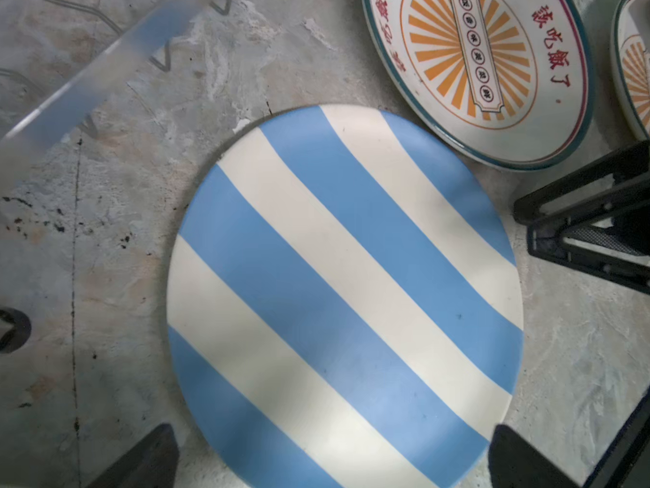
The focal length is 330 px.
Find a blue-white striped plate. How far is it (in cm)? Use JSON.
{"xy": [341, 306], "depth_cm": 17.8}
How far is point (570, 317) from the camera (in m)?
0.234
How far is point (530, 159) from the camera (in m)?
0.223
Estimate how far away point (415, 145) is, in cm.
20.5
